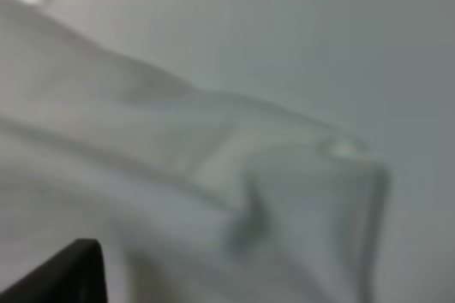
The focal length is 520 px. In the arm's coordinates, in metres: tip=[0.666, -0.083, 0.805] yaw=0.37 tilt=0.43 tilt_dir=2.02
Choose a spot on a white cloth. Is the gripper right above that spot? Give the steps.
White cloth: at (233, 210)
Where the gripper would land: (283, 232)
Error right in the image ≈ -0.017 m
Error up in the image ≈ 0.008 m
Image right, in the arm's axes = (cos(yaw), sin(yaw)) = (cos(0.37), sin(0.37)) = (0.932, 0.362)
Image up, in the arm's axes = (-sin(yaw), cos(yaw)) = (-0.362, 0.932)
Move = error right × image right + error up × image up = -0.017 × (0.932, 0.362) + 0.008 × (-0.362, 0.932) = (-0.019, 0.001) m
New position = tip + move = (0.666, -0.083) + (-0.019, 0.001) = (0.647, -0.082) m
Distance to move = √((-0.019)² + 0.001²) = 0.019 m
Lined up (within 0.02 m)? 0.019 < 0.02, so yes
